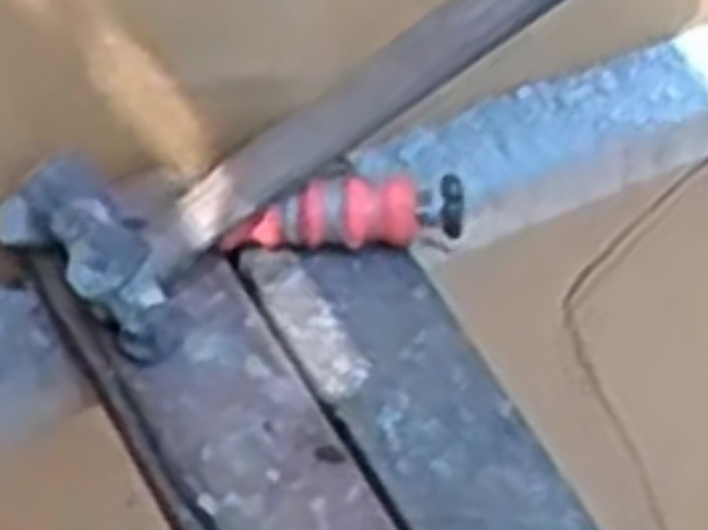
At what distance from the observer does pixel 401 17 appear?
2.884 ft

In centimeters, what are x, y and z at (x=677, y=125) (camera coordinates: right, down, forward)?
(16.9, -7.3, 99.7)

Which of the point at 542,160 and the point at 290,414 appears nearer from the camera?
the point at 290,414

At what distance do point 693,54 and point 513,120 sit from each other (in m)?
0.113

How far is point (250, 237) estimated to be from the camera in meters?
0.867

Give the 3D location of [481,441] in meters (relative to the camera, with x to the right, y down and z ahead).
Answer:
(0.053, 0.073, 0.805)

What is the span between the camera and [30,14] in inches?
32.37

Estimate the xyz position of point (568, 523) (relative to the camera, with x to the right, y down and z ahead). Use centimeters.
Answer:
(8.7, 10.5, 78.2)

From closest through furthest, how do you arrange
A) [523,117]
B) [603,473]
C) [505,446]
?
[505,446]
[523,117]
[603,473]

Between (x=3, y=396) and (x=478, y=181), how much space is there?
0.821 ft

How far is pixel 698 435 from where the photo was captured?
4.274ft

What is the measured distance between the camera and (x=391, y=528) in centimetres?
77.6

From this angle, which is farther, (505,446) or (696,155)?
(696,155)

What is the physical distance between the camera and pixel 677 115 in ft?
3.270

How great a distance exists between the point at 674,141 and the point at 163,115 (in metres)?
0.278

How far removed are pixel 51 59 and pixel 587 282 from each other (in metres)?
0.344

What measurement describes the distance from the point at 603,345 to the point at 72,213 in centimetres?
43.5

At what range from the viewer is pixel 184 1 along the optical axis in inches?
33.86

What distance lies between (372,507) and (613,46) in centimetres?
37.4

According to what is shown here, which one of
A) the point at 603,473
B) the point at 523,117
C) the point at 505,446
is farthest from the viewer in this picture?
the point at 603,473

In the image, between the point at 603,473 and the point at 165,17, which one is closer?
the point at 165,17

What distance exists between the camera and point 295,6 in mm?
860

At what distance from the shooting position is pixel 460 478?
79.6 cm
